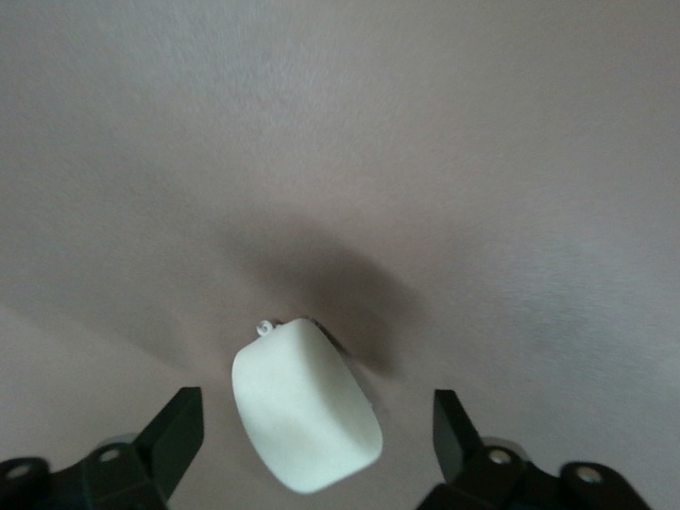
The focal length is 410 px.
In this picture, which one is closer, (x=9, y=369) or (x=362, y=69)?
(x=362, y=69)

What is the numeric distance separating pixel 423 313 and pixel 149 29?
0.499 feet

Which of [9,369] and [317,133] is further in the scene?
[9,369]

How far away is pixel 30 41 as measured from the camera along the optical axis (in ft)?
0.506

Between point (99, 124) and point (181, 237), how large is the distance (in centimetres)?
5.3

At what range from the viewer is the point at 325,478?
0.485ft

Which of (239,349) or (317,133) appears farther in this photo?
(239,349)

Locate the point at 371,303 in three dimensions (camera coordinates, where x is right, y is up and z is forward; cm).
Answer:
(1.2, -1.8, 17.1)

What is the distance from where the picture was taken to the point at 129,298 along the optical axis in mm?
174

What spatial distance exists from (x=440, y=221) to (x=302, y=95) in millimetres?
72

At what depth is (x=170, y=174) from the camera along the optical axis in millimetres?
163

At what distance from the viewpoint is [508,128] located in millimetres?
154

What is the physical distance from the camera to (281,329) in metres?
0.162

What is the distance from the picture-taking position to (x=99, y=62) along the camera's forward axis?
0.155 m

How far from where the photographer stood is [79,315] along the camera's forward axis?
0.177m

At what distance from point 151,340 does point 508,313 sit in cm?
15.2

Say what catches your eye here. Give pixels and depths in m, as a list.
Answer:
- white earbud case [305, 419]: 0.144 m

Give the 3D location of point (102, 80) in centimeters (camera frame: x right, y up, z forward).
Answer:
(-9.2, 6.9, 15.6)
